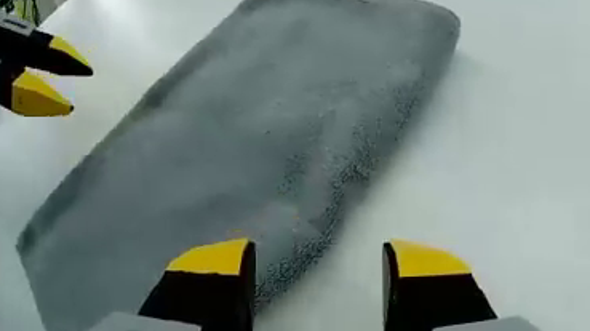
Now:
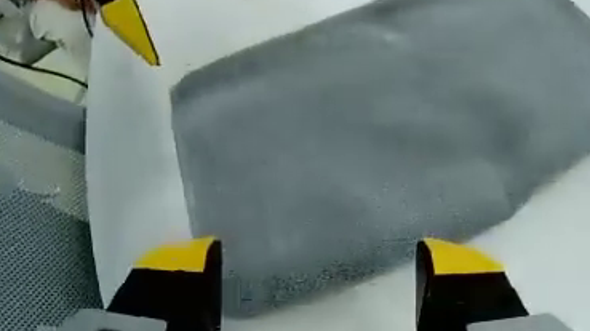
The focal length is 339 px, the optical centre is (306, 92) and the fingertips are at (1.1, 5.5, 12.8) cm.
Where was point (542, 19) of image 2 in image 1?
[321, 19]
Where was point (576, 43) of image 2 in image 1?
[364, 21]
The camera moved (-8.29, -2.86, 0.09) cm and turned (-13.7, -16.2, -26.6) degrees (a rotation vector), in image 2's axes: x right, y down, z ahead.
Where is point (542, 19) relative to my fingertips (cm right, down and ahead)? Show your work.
Same point in image 1: (321, 19)
Lens distortion: too large to triangulate
Depth ≈ 23.1 cm
Right of the camera ≈ 20.0 cm
Down from the camera ≈ -6.1 cm
Offset = (right, down, depth) - fingertips = (20.0, -6.1, 23.1) - (1.1, 5.5, 12.8) = (18.9, -11.6, 10.3) cm
Would closing now pinch that exact spot? no
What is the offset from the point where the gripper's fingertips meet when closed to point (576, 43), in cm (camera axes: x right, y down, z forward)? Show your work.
Same point in image 1: (364, 21)
Lens distortion: too large to triangulate
Depth ≈ 20.8 cm
Right of the camera ≈ 21.9 cm
Down from the camera ≈ -3.9 cm
Offset = (right, down, depth) - fingertips = (21.9, -3.9, 20.8) - (1.1, 5.5, 12.8) = (20.8, -9.4, 8.0) cm
Would closing now pinch that exact spot? no
